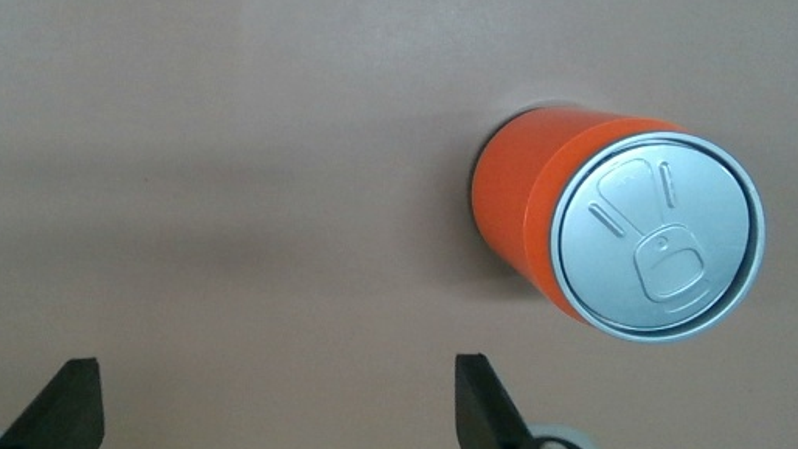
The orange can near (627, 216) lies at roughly 45 cm from the camera.
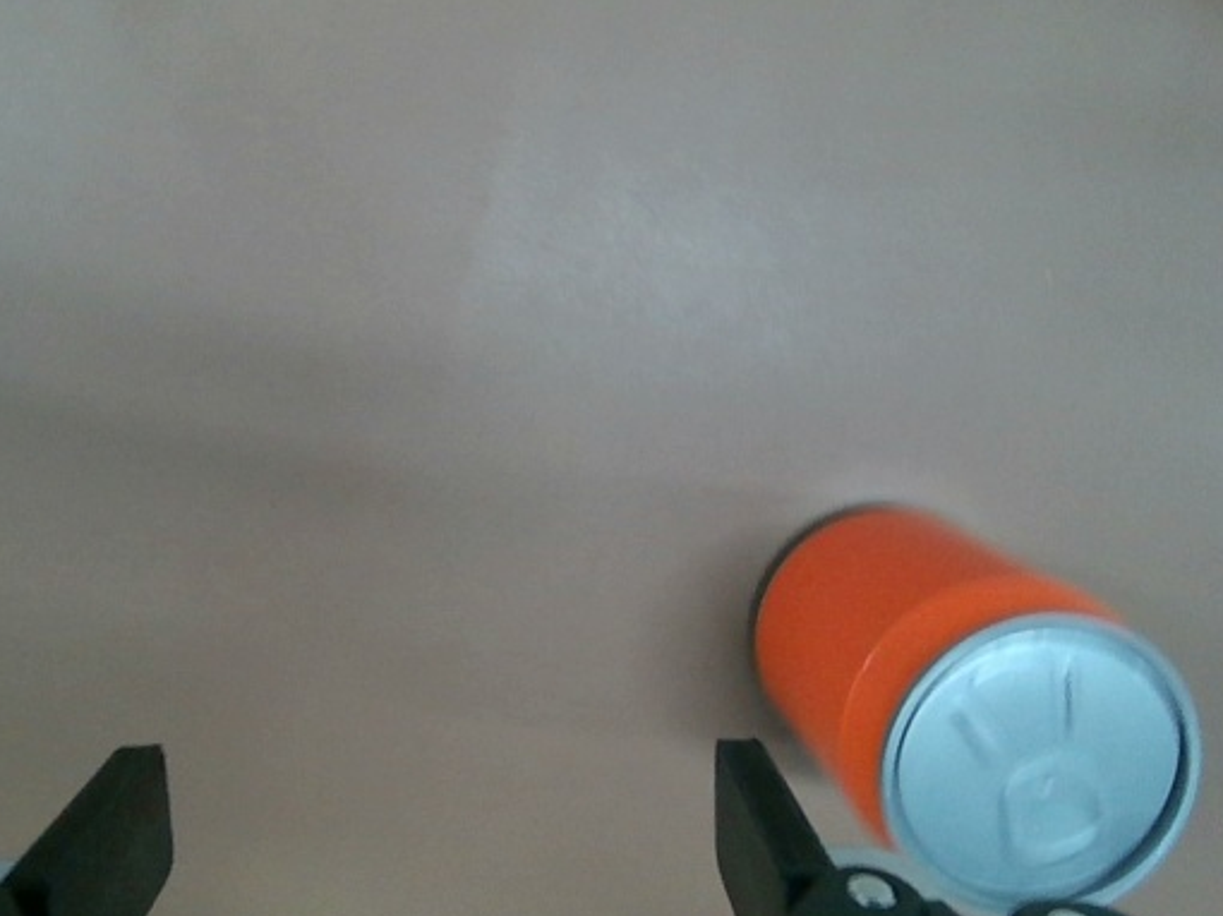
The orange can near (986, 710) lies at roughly 46 cm from the camera.
